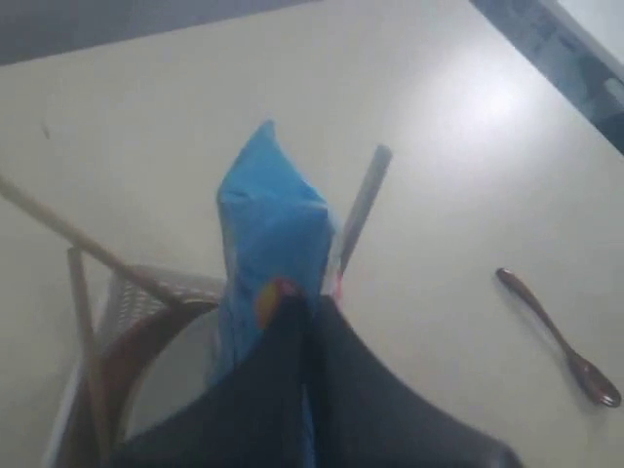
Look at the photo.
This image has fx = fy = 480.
Could you estimate how far pixel 472,237 is from the camera, in centimetres? Answer in JSON.
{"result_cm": 56.9}
Checking: how far is pixel 475,305 from my camera right now, in centimetres? Answer in JSON.
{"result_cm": 51.0}
Which one is farther, camera-wise: pixel 405,86 or pixel 95,375? Answer in JSON.
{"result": "pixel 405,86"}
Depth of pixel 350,211 from the viewer, in centimetres? Answer in JSON.
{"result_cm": 50.7}
Estimate the distance that separates pixel 90,96 and pixel 95,375. In centimetres, please. Answer in JSON.
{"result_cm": 29.2}
